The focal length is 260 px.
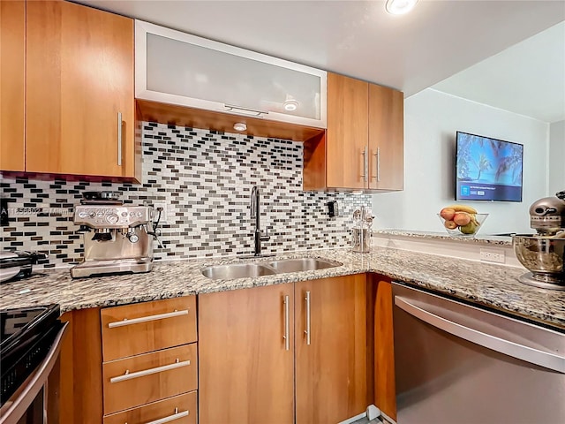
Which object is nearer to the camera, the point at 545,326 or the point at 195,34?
the point at 545,326

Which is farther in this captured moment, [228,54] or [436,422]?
[228,54]

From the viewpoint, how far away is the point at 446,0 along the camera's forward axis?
3.80ft

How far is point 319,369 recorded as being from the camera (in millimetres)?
1311

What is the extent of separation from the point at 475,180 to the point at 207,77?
9.58ft

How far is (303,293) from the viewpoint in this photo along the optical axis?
127cm

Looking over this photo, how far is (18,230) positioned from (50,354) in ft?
3.11

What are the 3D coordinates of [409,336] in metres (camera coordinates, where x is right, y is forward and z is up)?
(0.59, 1.21, -0.58)

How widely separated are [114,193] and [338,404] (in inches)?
63.0

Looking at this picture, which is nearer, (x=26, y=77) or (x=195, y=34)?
(x=26, y=77)

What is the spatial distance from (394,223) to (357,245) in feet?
2.01

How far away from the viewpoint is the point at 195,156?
5.43ft

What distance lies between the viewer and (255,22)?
50.8 inches

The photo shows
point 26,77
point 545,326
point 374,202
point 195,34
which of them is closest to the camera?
point 545,326

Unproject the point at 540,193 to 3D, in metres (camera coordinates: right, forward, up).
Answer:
(3.82, 3.83, 0.27)

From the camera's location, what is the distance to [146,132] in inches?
60.9

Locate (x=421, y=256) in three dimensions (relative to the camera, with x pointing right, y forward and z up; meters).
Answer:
(0.96, 1.78, -0.31)

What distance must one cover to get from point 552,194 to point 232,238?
476 centimetres

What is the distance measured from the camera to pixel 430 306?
3.59ft

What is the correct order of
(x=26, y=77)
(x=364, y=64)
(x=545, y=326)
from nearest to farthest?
(x=545, y=326) < (x=26, y=77) < (x=364, y=64)

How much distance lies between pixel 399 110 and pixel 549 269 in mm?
1408

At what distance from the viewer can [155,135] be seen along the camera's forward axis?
5.14 feet

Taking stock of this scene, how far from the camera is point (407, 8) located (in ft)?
3.87
